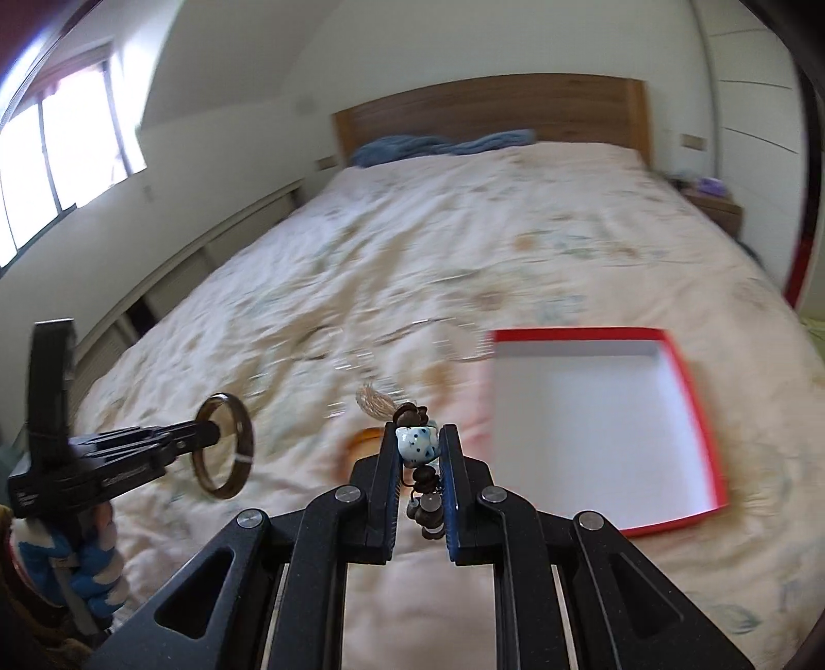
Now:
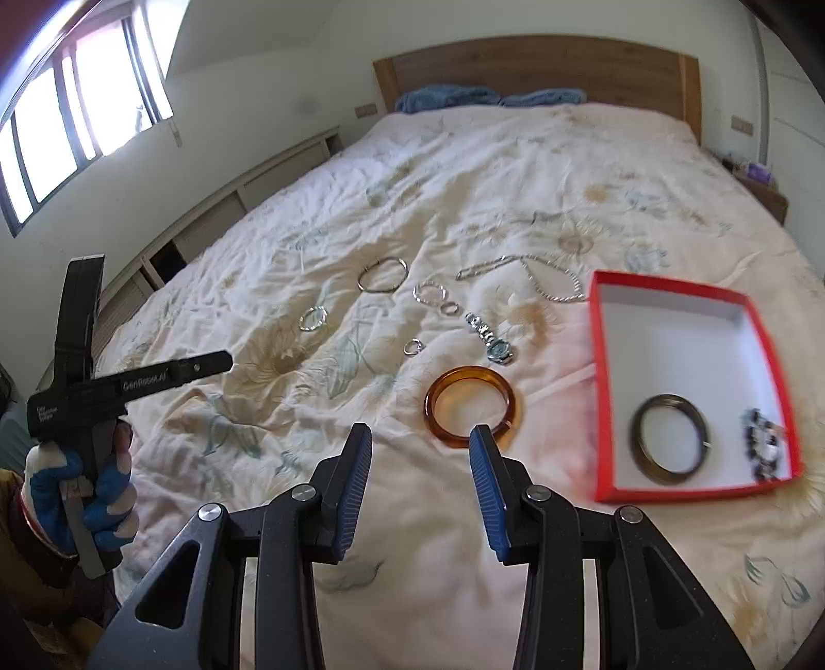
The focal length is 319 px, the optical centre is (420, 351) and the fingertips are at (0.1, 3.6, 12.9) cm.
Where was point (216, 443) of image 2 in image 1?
[181, 491]
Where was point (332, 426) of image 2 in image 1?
[267, 479]
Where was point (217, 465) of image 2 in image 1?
[181, 509]
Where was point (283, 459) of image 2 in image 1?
[231, 505]
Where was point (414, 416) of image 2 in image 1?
[332, 470]
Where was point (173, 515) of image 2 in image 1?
[149, 549]
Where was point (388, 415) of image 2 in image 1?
[309, 470]
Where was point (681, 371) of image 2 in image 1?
[585, 418]
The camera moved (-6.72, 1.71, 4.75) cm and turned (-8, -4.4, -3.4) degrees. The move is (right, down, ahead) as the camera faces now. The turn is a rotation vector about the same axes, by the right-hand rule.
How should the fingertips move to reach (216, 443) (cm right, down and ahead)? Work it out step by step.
In image 1: (181, 491)
Lens distortion: too large to triangulate
Depth by eye ≈ 27.0 cm
Right of the camera ≈ -21.2 cm
Down from the camera ≈ 9.6 cm
Offset = (right, down, depth) − fingertips = (-21.2, 9.6, 27.0) − (0.1, 3.6, 12.9) = (-21.3, 6.0, 14.1) cm
Is that point where the fingertips would close? no
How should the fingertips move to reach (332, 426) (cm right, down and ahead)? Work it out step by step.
In image 1: (267, 479)
Lens distortion: too large to triangulate
Depth by eye ≈ 26.9 cm
Right of the camera ≈ -7.8 cm
Down from the camera ≈ 6.7 cm
Offset = (right, down, depth) − fingertips = (-7.8, 6.7, 26.9) − (0.1, 3.6, 12.9) = (-7.9, 3.1, 14.0) cm
Is that point where the fingertips would close? no
